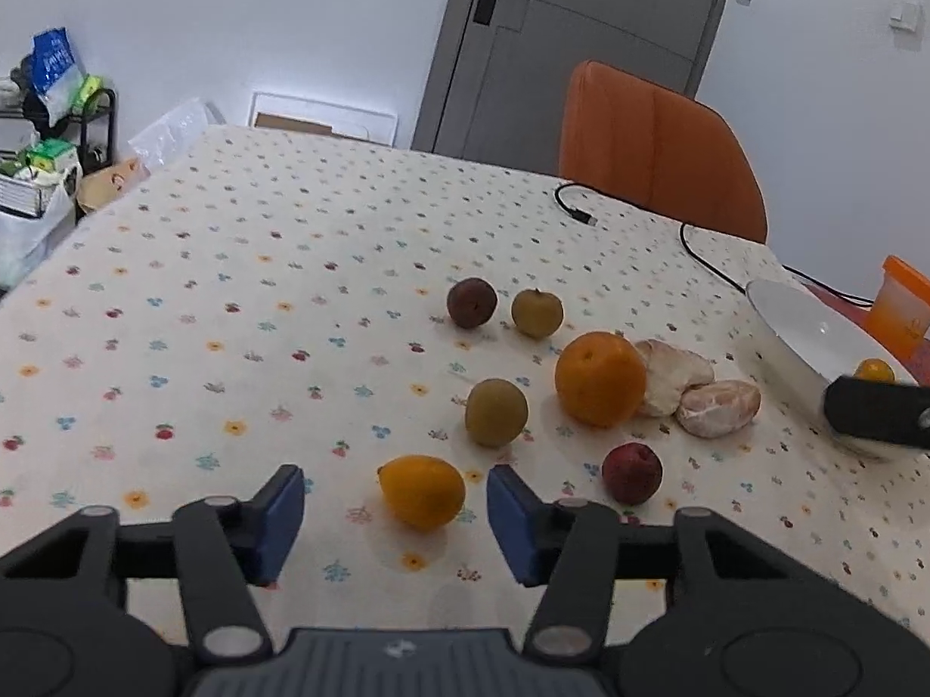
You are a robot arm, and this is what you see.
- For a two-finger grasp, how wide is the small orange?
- 1.0 inches
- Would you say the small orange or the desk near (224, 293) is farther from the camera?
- the desk
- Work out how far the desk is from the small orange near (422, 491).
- 6.0 inches
